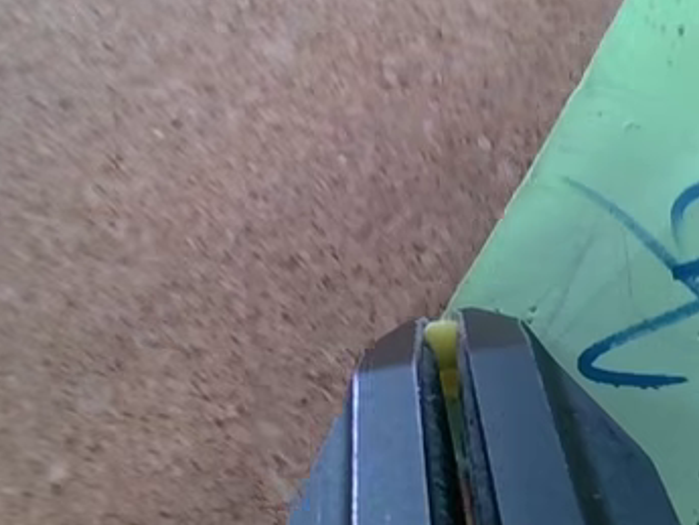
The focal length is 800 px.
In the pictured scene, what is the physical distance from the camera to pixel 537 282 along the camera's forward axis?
0.114m

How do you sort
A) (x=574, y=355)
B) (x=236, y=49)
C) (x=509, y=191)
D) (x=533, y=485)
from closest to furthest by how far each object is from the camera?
(x=533, y=485) → (x=574, y=355) → (x=509, y=191) → (x=236, y=49)

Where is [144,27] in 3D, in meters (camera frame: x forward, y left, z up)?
(0.169, 0.042, 0.048)

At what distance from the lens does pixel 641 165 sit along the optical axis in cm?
12.3

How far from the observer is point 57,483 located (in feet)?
0.404

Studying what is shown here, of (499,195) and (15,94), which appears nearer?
(499,195)

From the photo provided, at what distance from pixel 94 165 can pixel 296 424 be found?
67 mm

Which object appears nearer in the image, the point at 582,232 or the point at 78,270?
the point at 582,232

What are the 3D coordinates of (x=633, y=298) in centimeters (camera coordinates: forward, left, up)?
(10.8, -3.9, -0.5)

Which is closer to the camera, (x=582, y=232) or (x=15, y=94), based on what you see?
(x=582, y=232)

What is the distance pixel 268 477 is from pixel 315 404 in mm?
13

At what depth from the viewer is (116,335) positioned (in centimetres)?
13.4

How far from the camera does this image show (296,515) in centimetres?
7.1

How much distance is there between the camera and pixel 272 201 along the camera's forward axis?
141 mm

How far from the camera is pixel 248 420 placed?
0.401 ft

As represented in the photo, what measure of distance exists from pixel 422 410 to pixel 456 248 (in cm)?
5.5

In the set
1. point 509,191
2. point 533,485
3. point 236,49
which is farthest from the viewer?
point 236,49

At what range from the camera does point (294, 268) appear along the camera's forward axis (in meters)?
0.134

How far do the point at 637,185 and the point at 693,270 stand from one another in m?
0.016

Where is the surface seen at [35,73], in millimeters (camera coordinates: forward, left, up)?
(169, 65, 39)

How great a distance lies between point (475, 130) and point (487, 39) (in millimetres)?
21

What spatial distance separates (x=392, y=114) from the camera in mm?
146

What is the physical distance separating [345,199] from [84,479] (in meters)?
0.062
